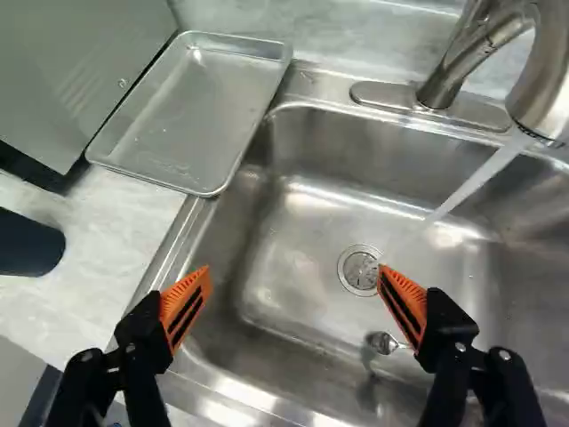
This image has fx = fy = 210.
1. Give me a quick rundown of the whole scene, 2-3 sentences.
A two-jaw gripper with orange fingers is over a stainless steel sink with the faucet running. A small shiny metal utensil, which looks like a spoon, is near the right finger. A shallow metal tray sits at the upper left by the sink edge, with a dark cylindrical object on the pale counter at the far left.
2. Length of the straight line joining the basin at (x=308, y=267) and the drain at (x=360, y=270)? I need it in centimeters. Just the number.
11.7
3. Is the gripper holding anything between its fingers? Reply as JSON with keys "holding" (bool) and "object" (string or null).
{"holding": false, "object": null}
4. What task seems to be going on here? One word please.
Washing
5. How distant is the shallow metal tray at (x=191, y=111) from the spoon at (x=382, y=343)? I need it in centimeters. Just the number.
56.0
